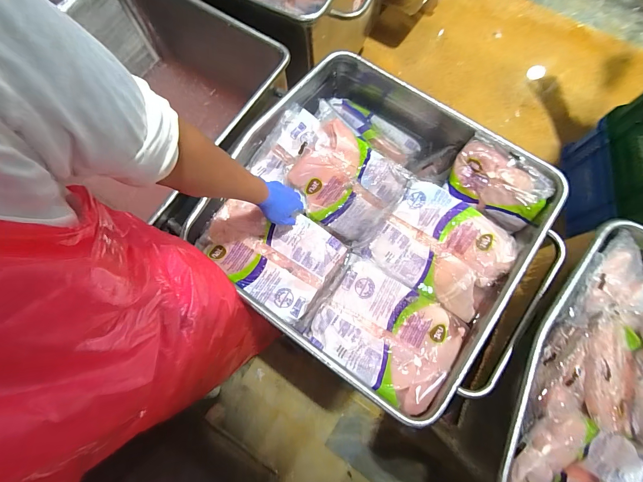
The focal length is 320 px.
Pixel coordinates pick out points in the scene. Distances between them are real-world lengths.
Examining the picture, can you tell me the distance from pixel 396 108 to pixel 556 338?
68.9 centimetres

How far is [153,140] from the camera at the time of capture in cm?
29.9

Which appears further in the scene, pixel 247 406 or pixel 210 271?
pixel 247 406

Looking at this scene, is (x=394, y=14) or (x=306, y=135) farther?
(x=394, y=14)

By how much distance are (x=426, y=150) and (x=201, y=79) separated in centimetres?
86.1

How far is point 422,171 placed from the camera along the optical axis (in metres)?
0.886

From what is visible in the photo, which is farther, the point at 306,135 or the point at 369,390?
the point at 306,135

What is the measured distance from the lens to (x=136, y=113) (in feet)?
0.886

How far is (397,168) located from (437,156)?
167mm

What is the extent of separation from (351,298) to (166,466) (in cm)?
58.1

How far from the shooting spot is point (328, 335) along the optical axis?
660 mm

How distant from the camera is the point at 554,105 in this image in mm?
1522

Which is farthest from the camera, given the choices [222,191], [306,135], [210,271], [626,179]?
[626,179]

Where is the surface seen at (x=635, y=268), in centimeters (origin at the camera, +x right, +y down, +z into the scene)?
(68.5, 5.9, 69.0)

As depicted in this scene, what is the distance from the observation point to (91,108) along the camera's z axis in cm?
21.0

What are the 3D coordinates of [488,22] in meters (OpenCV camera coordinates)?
(0.907, -1.185, 1.713)

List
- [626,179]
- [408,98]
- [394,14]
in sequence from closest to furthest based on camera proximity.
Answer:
[408,98] → [626,179] → [394,14]

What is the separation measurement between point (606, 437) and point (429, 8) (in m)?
1.947

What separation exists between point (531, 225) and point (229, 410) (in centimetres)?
120.4

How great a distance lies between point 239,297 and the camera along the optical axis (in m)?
0.682

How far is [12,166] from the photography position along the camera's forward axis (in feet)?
0.541

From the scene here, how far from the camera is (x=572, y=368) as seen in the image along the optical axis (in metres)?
0.642

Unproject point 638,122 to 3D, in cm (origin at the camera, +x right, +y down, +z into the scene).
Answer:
(109.6, -41.0, 109.3)
